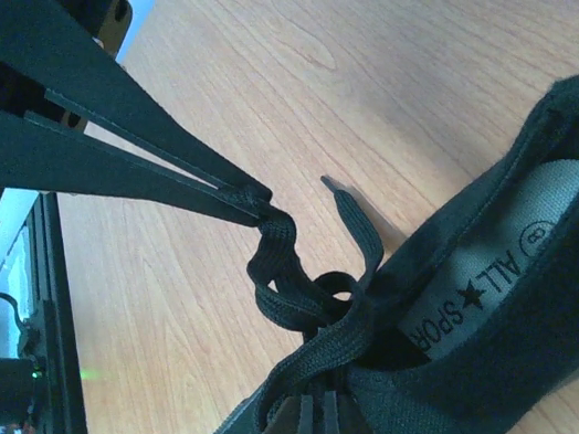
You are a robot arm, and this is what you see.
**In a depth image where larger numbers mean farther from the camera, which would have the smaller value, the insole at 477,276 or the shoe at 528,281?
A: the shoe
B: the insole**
A

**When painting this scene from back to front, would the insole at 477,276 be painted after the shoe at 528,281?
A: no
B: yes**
A

